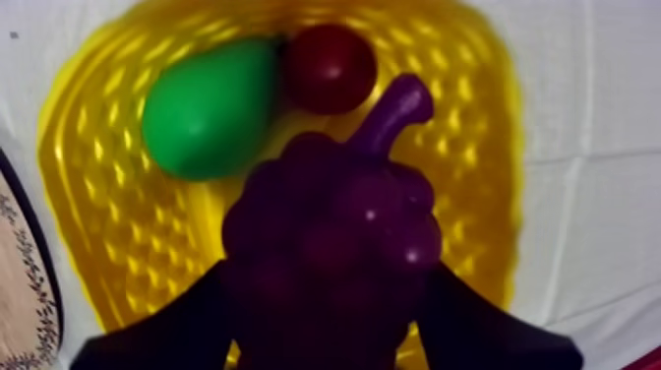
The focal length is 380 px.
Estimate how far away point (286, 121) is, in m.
0.210
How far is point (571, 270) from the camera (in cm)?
29.0
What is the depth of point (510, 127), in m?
0.137
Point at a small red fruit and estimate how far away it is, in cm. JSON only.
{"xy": [330, 66], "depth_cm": 17.2}
